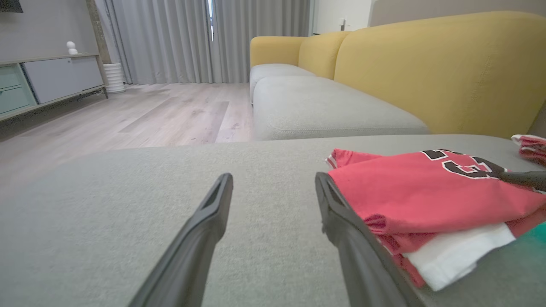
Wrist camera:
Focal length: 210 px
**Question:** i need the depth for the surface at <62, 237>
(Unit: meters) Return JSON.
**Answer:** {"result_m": 0.203}

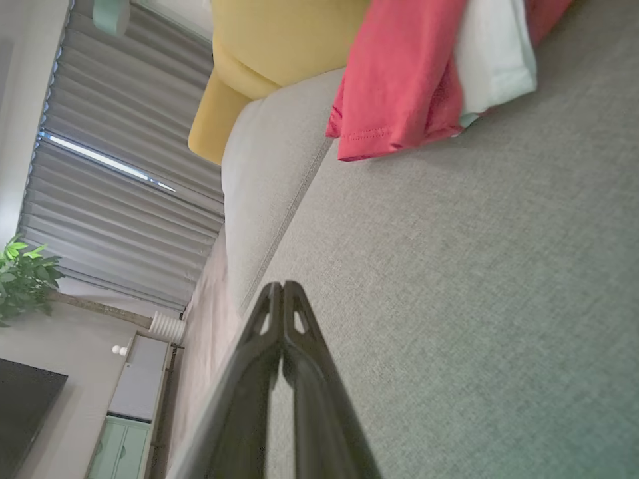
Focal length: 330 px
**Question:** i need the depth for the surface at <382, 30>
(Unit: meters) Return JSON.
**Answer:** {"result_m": 0.226}

